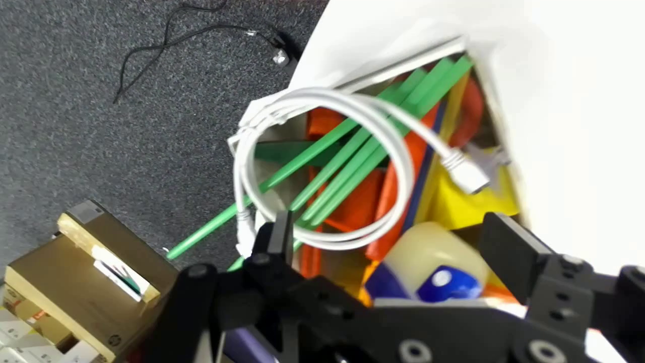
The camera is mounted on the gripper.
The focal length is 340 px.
Looking at this photo, what's the depth of the surface at (496, 121)?
201 mm
Which one is more in the foreground, the surface at (15, 84) or the surface at (435, 19)?
the surface at (435, 19)
the cardboard box at (90, 283) further than 700 mm from cam
Reply YES or NO.
YES
The surface at (622, 253) is further than the surface at (577, 39) by how much?
49 mm
Check if the surface at (283, 249) is closer to camera than the surface at (67, 295). Reply YES or NO.
YES
